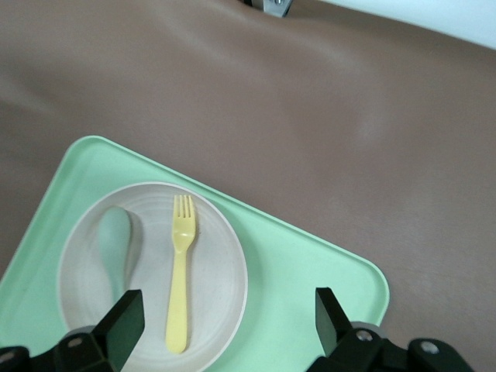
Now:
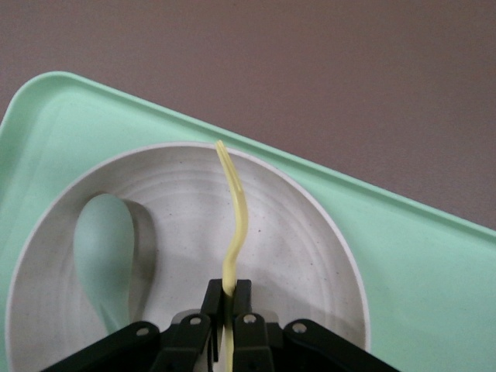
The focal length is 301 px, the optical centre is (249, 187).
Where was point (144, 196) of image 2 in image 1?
[138, 209]
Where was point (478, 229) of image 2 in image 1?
[319, 239]
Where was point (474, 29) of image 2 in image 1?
[329, 126]
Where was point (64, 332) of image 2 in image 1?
[87, 283]
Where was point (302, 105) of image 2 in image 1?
[230, 163]
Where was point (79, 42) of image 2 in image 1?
[108, 116]
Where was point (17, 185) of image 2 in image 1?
[66, 198]
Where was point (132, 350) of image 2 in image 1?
on the gripper
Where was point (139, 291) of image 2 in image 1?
[131, 263]
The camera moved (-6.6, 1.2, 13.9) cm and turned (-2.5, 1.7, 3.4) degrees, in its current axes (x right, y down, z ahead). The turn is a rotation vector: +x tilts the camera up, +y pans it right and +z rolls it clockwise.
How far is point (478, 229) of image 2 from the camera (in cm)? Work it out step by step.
Same point in image 1: (319, 239)
Lens distortion: small
Corrected for the turn = (319, 239) rotated by (2.5, -1.7, -3.4) degrees = (312, 221)
Disparity in x = 312 − 478 = -166 px
Pixels from centre = 312 − 249 = 63 px
Depth = (focal length × move right − pixels from centre × move ahead) ÷ disparity = (301 × (-6.6) − 63 × 13.9) ÷ (-166) = (-1986.6 − 875.7) ÷ (-166) = -2862.3 ÷ (-166) = 17.2 cm
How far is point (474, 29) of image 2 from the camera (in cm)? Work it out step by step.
Same point in image 1: (329, 126)
Lens distortion: small
Corrected for the turn = (329, 126) rotated by (2.5, -1.7, -3.4) degrees = (316, 108)
Disparity in x = 316 − 474 = -158 px
Pixels from centre = 316 − 249 = 67 px
Depth = (focal length × move right − pixels from centre × move ahead) ÷ disparity = (301 × (-6.6) − 67 × 13.9) ÷ (-158) = (-1986.6 − 931.3) ÷ (-158) = -2917.9 ÷ (-158) = 18.5 cm
